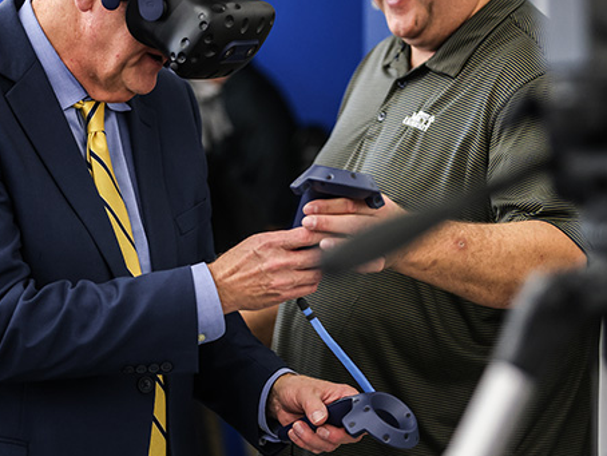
[INFO] the shirt cuff near (207, 305) camera range: 1.49 m
